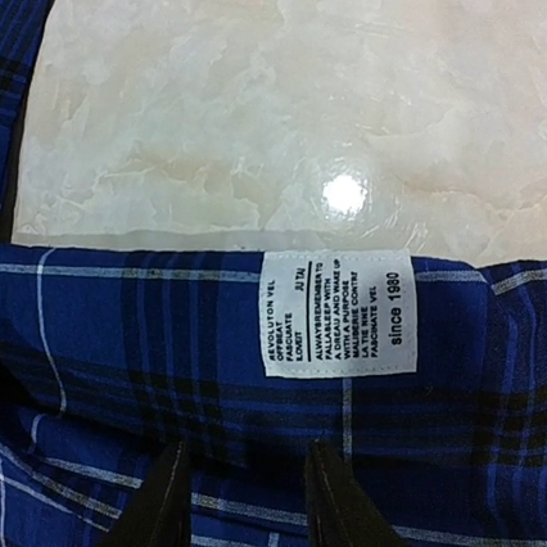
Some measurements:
Which way must the white label move to reach the plaid shirt at (4, 412), left or right?
Answer:
left
In the camera frame, which vertical direction should the end effector take to reach the white label: down or up?
Answer:
up
To bring the white label over to the plaid shirt at (4, 412), does the robot need to move it down or up in the image?
Answer:
down
